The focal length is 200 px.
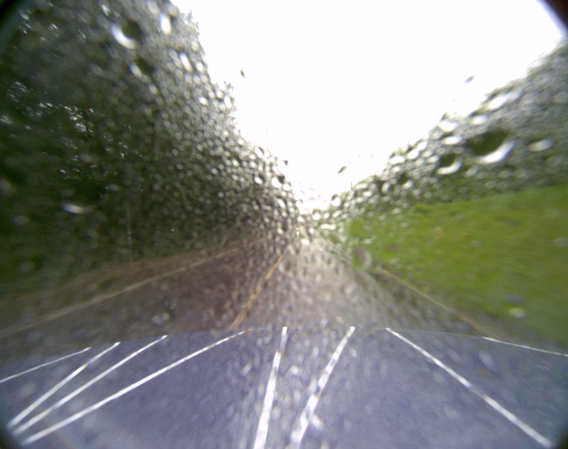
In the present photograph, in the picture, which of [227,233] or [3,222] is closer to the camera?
[3,222]

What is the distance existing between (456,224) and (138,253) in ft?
42.3

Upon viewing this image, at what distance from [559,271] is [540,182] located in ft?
15.4

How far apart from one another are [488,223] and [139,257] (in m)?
13.1

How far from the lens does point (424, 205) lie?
421 inches

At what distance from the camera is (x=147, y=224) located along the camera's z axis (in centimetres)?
977

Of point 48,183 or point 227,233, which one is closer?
point 48,183

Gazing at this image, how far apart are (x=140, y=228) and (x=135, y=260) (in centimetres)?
156

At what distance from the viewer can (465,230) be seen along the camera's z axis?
17.1ft

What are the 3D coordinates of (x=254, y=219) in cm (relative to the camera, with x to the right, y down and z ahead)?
(-395, -67, 2688)

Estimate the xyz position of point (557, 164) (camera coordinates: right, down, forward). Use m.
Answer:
(7.19, -1.58, 5.24)

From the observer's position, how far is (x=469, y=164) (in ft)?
25.6

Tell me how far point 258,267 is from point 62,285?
5977mm

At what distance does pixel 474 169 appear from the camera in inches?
300

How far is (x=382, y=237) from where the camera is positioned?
916cm

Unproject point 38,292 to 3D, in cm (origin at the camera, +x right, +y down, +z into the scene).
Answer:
(-651, 182, 536)

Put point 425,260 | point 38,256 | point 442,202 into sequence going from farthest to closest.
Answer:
point 442,202, point 38,256, point 425,260

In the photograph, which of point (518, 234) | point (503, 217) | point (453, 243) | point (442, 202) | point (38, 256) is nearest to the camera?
point (518, 234)

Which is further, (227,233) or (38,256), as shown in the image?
(227,233)

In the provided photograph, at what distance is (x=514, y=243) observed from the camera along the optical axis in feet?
12.6

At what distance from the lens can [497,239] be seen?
13.5 feet

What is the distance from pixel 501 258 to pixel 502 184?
482 cm

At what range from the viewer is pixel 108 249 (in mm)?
8539
